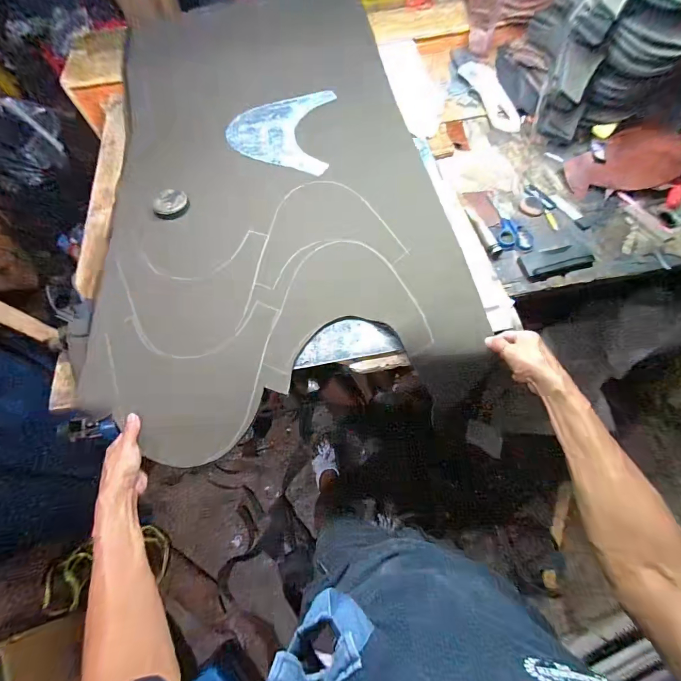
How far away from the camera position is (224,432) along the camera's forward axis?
656 millimetres

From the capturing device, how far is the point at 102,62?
1003 mm

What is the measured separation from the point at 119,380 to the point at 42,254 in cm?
147.8

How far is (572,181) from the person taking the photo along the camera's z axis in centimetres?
82.7

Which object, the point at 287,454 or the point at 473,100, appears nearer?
the point at 473,100

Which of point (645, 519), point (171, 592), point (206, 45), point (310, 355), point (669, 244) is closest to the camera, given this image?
point (645, 519)

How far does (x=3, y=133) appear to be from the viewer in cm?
151.6

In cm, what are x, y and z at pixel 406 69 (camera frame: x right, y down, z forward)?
(19.0, -78.1, 98.9)

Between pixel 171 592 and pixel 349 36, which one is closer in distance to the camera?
pixel 349 36

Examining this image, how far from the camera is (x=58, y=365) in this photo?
0.633 meters

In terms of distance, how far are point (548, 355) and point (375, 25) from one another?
3.825 feet

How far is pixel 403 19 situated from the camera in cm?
105.6

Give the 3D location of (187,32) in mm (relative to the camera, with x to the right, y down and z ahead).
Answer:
(-405, -813, 905)

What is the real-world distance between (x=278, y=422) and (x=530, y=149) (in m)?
1.268

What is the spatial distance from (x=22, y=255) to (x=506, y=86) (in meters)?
1.829

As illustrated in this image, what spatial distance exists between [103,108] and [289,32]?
588mm

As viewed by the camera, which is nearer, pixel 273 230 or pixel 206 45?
pixel 273 230

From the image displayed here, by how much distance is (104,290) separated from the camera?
26.41 inches

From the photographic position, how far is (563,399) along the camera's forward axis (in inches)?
17.32

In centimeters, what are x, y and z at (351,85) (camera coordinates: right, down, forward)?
(3.1, -74.8, 100.8)

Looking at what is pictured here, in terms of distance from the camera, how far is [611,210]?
79.1 centimetres

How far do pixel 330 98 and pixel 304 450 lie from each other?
4.017ft

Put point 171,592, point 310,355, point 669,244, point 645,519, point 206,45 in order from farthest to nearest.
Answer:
1. point 171,592
2. point 206,45
3. point 669,244
4. point 310,355
5. point 645,519
